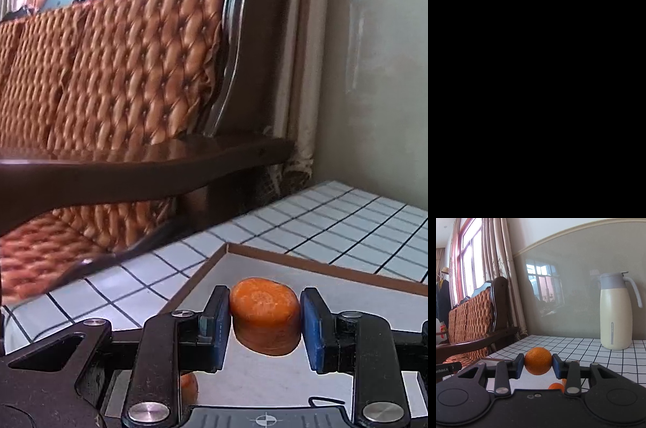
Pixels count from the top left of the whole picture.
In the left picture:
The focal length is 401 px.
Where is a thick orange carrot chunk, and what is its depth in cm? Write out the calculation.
Position in the image: (265, 308)
Opposite edges: (265, 278), (265, 354)
Size in pixels = 354 - 278 = 76 px
Physical size ~ 2.7 cm
Distance from the camera = focal length * physical size / size in pixels = 401 * 2.7 / 76 = 14.2 cm
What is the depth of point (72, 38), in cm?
86.2
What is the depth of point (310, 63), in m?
0.663
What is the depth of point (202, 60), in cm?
59.9
